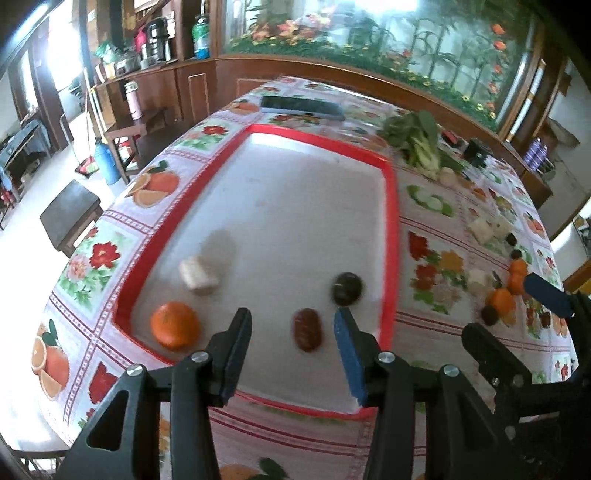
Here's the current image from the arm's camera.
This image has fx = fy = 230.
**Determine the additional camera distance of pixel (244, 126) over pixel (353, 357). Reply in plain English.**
Pixel (244, 126) is 24.6cm farther back.

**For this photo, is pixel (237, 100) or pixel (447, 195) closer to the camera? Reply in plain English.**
Pixel (447, 195), it seems.

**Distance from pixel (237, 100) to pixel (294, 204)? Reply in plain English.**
Best guess: 32.6cm.

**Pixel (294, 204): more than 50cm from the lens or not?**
no

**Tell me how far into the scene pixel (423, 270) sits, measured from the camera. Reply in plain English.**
Approximately 21.4cm.

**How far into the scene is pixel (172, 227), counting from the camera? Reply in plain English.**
Roughly 19.1cm from the viewpoint.

